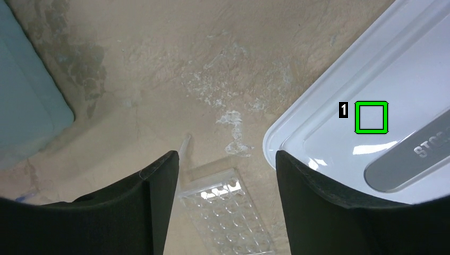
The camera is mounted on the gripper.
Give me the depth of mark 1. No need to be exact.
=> 21 centimeters.
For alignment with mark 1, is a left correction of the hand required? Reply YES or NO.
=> NO.
